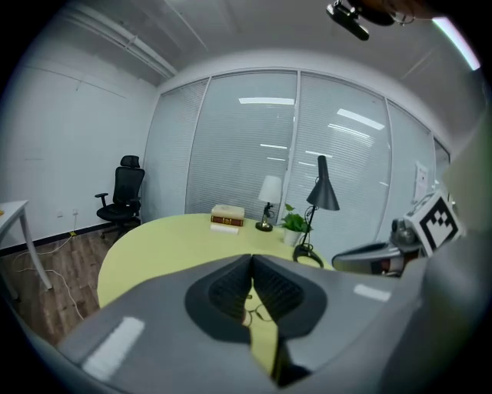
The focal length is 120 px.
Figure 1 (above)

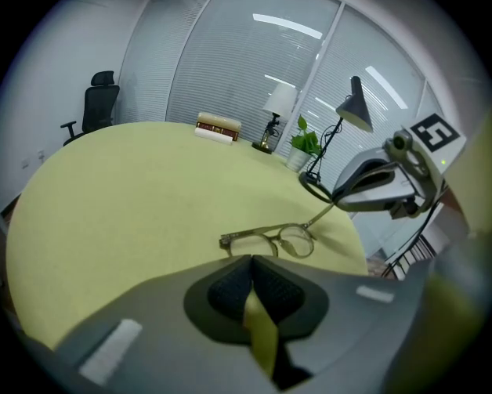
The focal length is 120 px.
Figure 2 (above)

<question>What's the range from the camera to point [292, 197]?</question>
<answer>about 283 mm</answer>
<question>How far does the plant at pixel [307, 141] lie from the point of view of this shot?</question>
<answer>about 434 mm</answer>
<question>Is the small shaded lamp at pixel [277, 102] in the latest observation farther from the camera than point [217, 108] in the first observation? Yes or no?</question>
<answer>no</answer>
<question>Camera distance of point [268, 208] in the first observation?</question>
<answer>about 816 mm</answer>
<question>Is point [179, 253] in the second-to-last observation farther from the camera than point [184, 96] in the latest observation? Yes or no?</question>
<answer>no</answer>
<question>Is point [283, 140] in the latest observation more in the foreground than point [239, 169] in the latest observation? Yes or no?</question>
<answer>no</answer>
